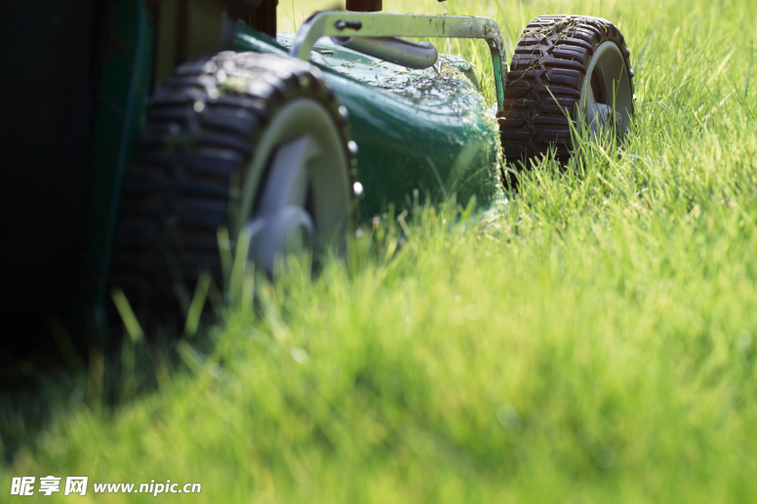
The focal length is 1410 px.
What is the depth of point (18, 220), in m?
1.061
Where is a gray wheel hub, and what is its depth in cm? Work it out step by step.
Location: (297, 185)
Opposite edges: (271, 271), (313, 101)
Size in pixels = √((313 − 271)² + (271 − 101)²) = 175 px
Actual size ≈ 14.0 cm
Depth = focal length × actual size / size in pixels = 1410 × 14.0 / 175 = 112.8 cm
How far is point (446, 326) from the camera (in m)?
1.048
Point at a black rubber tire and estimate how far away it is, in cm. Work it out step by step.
Location: (201, 170)
Opposite edges: (125, 293), (271, 56)
Size in pixels = √((271 − 125)² + (293 − 56)²) = 278 px
Actual size ≈ 20.8 cm
Depth = focal length × actual size / size in pixels = 1410 × 20.8 / 278 = 105.5 cm
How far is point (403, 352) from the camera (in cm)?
101.0
